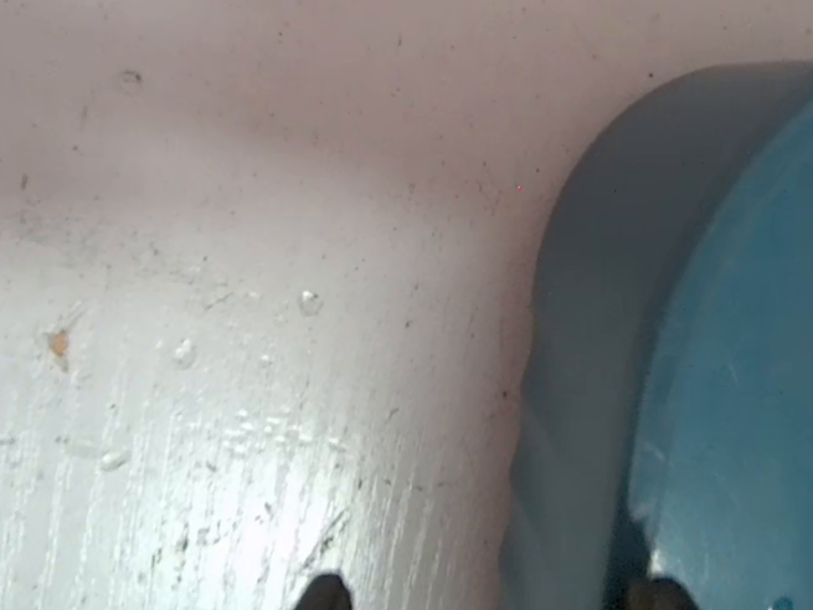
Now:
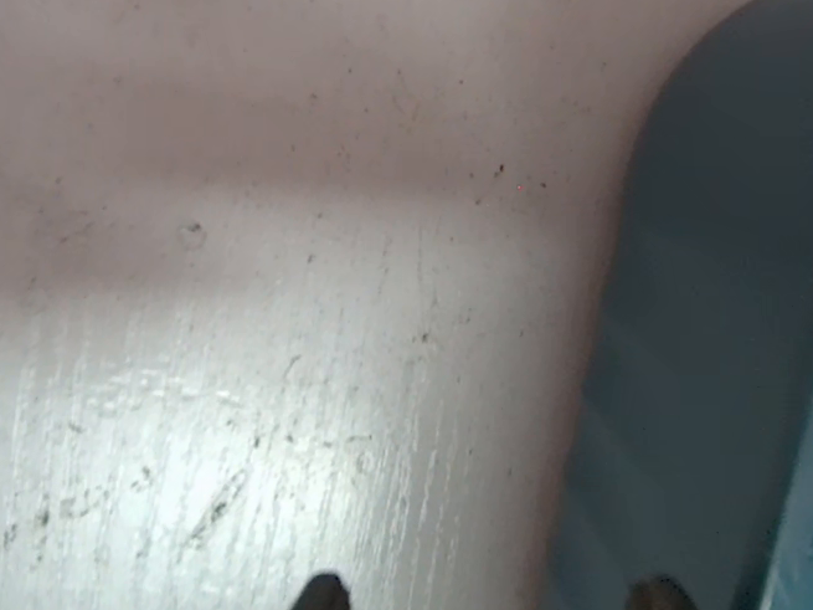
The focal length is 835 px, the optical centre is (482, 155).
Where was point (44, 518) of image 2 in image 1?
[183, 544]
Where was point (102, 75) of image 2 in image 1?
[242, 171]
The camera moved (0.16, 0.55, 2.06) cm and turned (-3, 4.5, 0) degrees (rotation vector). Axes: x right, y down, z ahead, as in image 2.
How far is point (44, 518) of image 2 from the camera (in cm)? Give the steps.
In image 1: (183, 544)
Lens distortion: small, but non-square pixels can throw off triangulation
Depth: about 12.4 cm
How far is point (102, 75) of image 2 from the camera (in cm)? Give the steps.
In image 1: (242, 171)
Lens distortion: small
Corrected for the turn = (242, 171) rotated by (3, -4.5, 0) degrees = (169, 127)
Parallax in x = 169 - 102 = 67 px
Pixels from centre = 169 - 482 = -313 px
Depth = (focal length * move right - pixels from centre * move ahead) / parallax = (835 * 0.16 - (-313) * 2.06) / 67 = (133.6 - (-644.78)) / 67 = 778.38 / 67 = 11.6 cm
